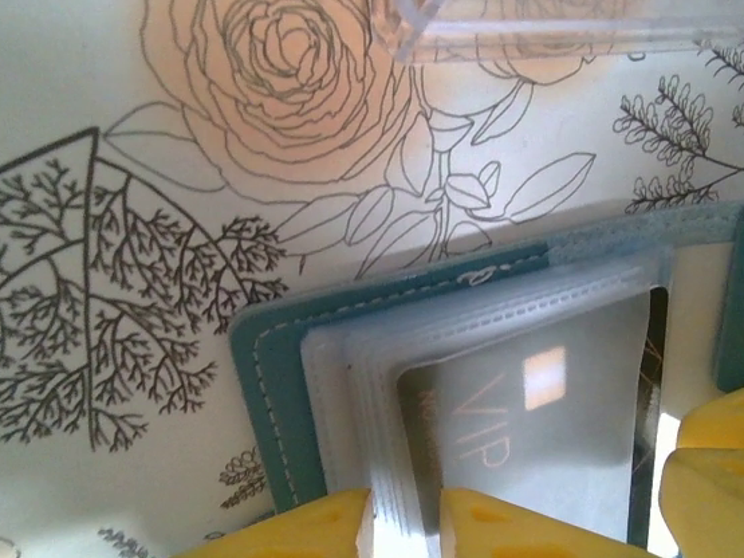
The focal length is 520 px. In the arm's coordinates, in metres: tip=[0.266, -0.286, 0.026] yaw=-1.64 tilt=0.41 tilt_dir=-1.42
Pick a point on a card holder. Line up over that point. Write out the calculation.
Card holder: pixel (280, 386)
Where the gripper would land: (405, 508)
Error right in the image ~ -0.019 m
Error up in the image ~ 0.025 m
Image right, in the arm's axes = (cos(yaw), sin(yaw)) = (cos(-1.64), sin(-1.64)) = (-0.069, -0.998)
Image up, in the arm's axes = (-sin(yaw), cos(yaw)) = (0.998, -0.069)
Move = error right * image right + error up * image up = -0.019 * (-0.069, -0.998) + 0.025 * (0.998, -0.069) = (0.026, 0.017) m
Goal = tip + move = (0.266, -0.286) + (0.026, 0.017) = (0.292, -0.269) m
Distance to move = sqrt(0.026**2 + 0.017**2) = 0.031 m
Already lined up (within 0.02 m)? 0.031 >= 0.02, so no
